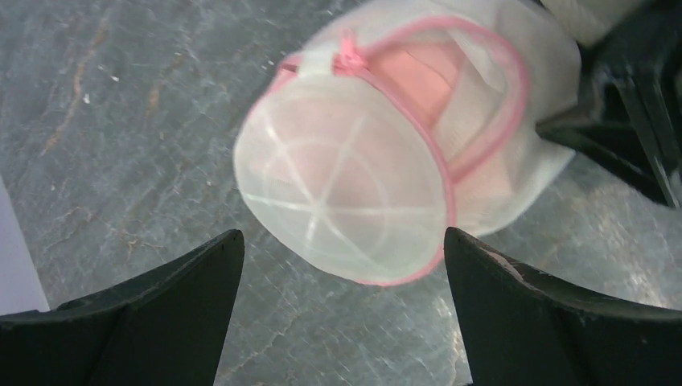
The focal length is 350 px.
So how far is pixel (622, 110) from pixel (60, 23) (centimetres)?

50.6 cm

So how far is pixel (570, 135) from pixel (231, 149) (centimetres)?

25.5 cm

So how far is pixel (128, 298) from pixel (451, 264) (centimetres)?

10.9 cm

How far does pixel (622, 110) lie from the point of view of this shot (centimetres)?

11.9 cm

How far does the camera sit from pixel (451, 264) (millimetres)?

138 mm

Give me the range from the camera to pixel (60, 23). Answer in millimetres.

375 mm

